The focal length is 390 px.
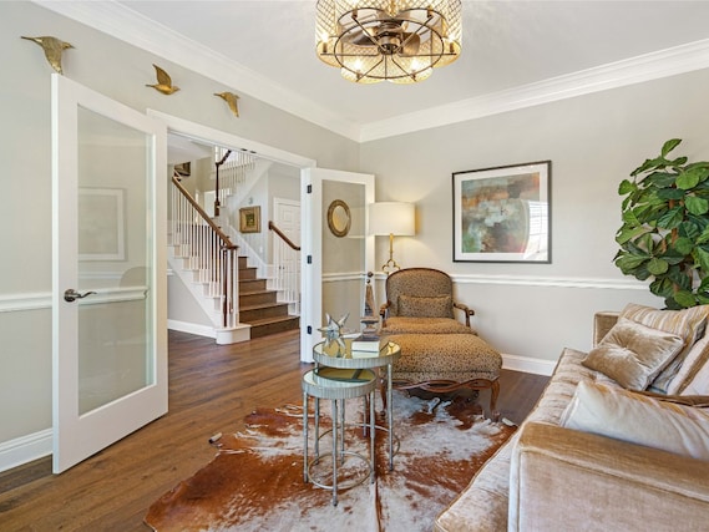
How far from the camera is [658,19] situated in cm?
249

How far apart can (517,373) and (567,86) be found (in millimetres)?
2628

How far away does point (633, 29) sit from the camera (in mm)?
2596

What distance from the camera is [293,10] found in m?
2.46

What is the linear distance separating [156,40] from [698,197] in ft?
12.3

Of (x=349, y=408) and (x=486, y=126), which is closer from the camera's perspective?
(x=349, y=408)

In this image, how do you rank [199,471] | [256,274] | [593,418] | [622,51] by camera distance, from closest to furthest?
[593,418] < [199,471] < [622,51] < [256,274]

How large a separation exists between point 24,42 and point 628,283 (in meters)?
4.38

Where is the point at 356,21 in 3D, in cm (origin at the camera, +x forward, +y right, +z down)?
(180, 1, -114)

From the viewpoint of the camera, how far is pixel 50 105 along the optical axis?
2284mm

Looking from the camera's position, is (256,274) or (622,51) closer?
(622,51)

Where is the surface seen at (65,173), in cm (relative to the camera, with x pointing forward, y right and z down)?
(211, -152, -49)

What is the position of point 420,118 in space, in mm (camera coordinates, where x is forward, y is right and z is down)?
(4188, 723, -1602)

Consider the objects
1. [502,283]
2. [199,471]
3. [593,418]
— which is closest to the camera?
[593,418]

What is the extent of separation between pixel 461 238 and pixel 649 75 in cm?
201

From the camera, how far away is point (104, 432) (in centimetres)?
229

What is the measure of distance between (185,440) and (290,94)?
3.02 meters

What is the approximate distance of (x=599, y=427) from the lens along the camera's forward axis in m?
0.89

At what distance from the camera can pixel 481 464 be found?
2.02 metres

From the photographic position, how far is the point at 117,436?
2.38 metres

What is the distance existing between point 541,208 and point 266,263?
15.4 feet

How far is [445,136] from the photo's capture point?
13.4 feet

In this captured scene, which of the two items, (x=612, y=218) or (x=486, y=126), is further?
(x=486, y=126)
